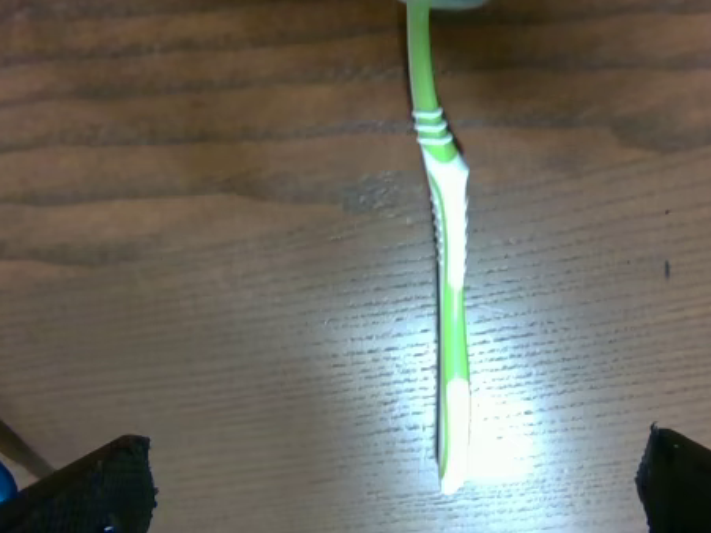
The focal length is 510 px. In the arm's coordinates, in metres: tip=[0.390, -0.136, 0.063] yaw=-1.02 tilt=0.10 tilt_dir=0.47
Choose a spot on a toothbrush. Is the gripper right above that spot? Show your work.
Toothbrush: at (446, 167)
Going straight down, the gripper lands at: (381, 308)
Offset right in the image: about 0.018 m
Offset up in the image: about 0.044 m
Image right, in the arm's axes = (cos(yaw), sin(yaw)) = (cos(-1.02), sin(-1.02)) = (0.523, -0.852)
Image up, in the arm's axes = (-sin(yaw), cos(yaw)) = (0.852, 0.523)
Move = offset right * image right + offset up * image up = 0.018 * (0.523, -0.852) + 0.044 * (0.852, 0.523) = (0.047, 0.008) m
Goal = tip + move = (0.390, -0.136) + (0.047, 0.008) = (0.437, -0.128) m
Distance to move = sqrt(0.047^2 + 0.008^2) = 0.048 m
Lined up (within 0.02 m)? 0.048 >= 0.02, so no
